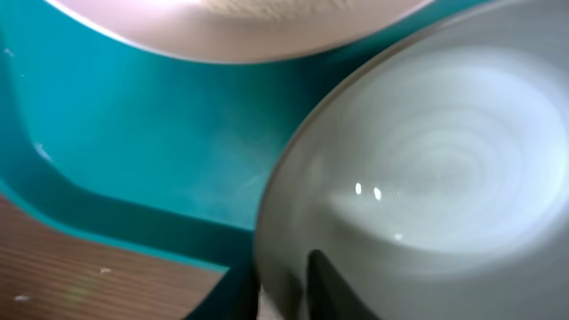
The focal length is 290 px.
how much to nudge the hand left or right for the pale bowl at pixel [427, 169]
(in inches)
2.1 inches to the right, approximately.

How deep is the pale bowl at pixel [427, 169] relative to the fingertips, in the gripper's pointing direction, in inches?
0.9 inches or so.

